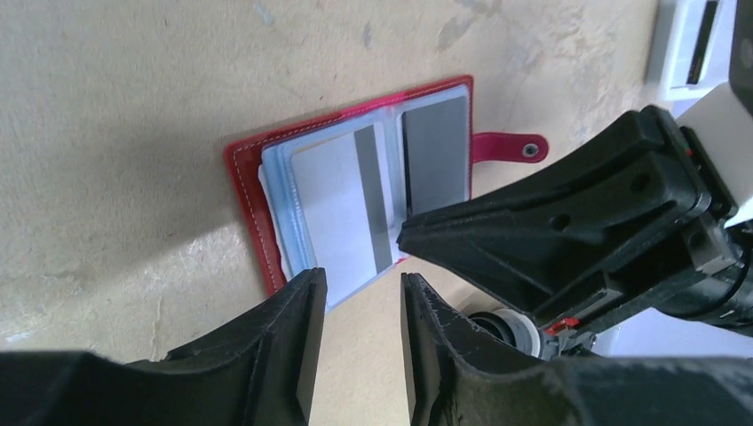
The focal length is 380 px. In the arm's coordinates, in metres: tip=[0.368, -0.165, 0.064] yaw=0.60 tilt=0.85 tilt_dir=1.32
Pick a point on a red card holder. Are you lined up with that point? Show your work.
Red card holder: pixel (495, 146)
Going straight down, the gripper lands at: (302, 244)
Gap right in the picture ≈ 0.153 m
Gap up in the picture ≈ 0.034 m
Picture right, in the arm's axes = (cos(yaw), sin(yaw)) = (cos(0.60), sin(0.60)) = (0.825, 0.565)
Picture up, in the arm's axes = (-sin(yaw), cos(yaw)) = (-0.565, 0.825)
Move = gap right × picture right + gap up × picture up = 0.153 × (0.825, 0.565) + 0.034 × (-0.565, 0.825) = (0.107, 0.114) m
Target = tip + move = (0.368, -0.165) + (0.107, 0.114) = (0.475, -0.051) m
Length of the move = √(0.107² + 0.114²) = 0.156 m
Lined up (within 0.02 m)? 0.156 ≥ 0.02, so no
